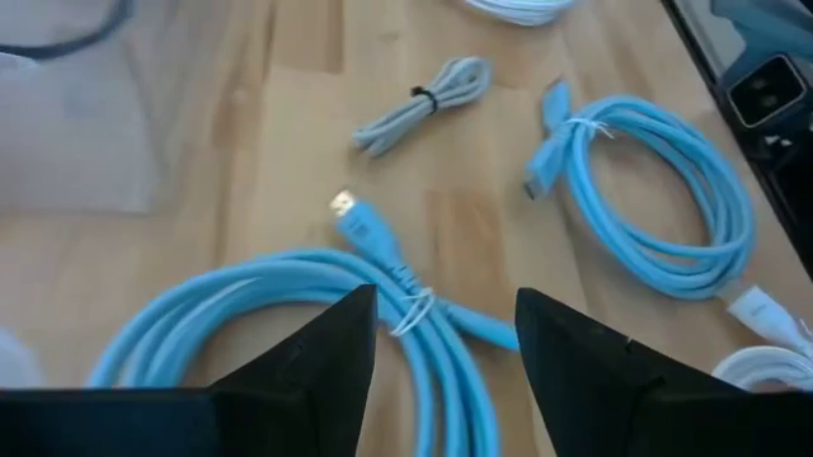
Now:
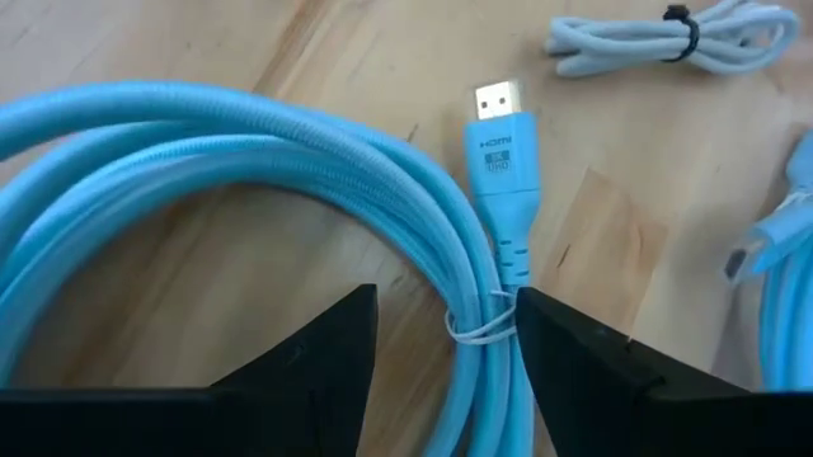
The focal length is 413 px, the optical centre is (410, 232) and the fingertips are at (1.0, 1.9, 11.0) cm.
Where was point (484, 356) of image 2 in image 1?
[418, 335]
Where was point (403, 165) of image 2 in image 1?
[318, 260]
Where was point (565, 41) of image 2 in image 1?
[363, 139]
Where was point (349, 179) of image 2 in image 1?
[293, 283]
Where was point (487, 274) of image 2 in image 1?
[394, 291]
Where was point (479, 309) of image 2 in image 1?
[398, 311]
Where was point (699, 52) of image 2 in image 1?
[443, 101]
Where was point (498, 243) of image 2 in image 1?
[389, 271]
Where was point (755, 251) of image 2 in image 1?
[533, 180]
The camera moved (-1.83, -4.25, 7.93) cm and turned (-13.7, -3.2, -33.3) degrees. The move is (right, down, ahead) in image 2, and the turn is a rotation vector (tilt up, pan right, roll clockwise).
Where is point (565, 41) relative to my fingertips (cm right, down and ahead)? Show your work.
Same point in image 1: (363, 139)
Lens distortion: small
Corrected for the turn = (363, 139) rotated by (13.7, 3.2, 33.3) degrees = (476, 28)
Shift in x = 476 - 565 = -89 px
Pixels from centre = 476 - 410 = 66 px
Depth = (focal length × move right - pixels from centre × move ahead) / shift = (413 × (-1.83) - 66 × 7.93) / (-89) = (-755.79 - 523.38) / (-89) = -1279.17 / (-89) = 14.4 cm
Right of the camera ≈ 5.5 cm
Down from the camera ≈ -6.8 cm
From the fingertips = (right, down, depth) - fingertips = (5.5, -6.8, 14.4) - (1.0, 1.9, 11.0) = (4.5, -8.7, 3.4) cm
Would closing now pinch that exact spot? no
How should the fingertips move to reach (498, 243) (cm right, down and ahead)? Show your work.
Same point in image 1: (389, 271)
Lens distortion: small
Corrected for the turn = (389, 271) rotated by (13.7, 3.2, 33.3) degrees = (421, 166)
Shift in x = 421 - 498 = -77 px
Pixels from centre = 421 - 410 = 11 px
Depth = (focal length × move right - pixels from centre × move ahead) / shift = (413 × (-1.83) - 11 × 7.93) / (-77) = (-755.79 - 87.23) / (-77) = -843.02 / (-77) = 10.9 cm
Right of the camera = (x - centre x) × depth / focal length = (498 - 410) × 10.9 / 413 = 2.3 cm
Down from the camera = (y - centre y) × depth / focal length = (243 - 232) × 10.9 / 413 = 0.3 cm
From the fingertips = (right, down, depth) - fingertips = (2.3, 0.3, 10.9) - (1.0, 1.9, 11.0) = (1.3, -1.6, -0.1) cm
Would closing now pinch that exact spot? maybe
